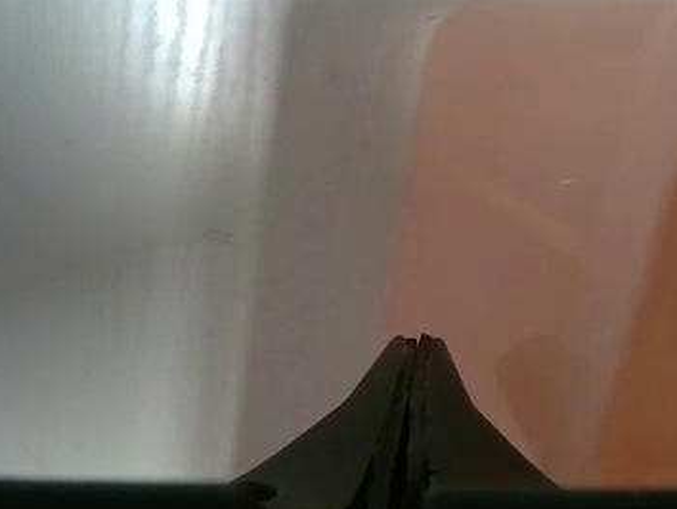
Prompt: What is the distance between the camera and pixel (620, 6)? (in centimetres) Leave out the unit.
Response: 20.4

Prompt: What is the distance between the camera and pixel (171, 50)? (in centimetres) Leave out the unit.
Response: 17.3

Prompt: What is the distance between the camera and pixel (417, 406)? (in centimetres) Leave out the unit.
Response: 10.5

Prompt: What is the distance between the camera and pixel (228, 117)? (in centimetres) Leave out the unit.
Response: 18.2

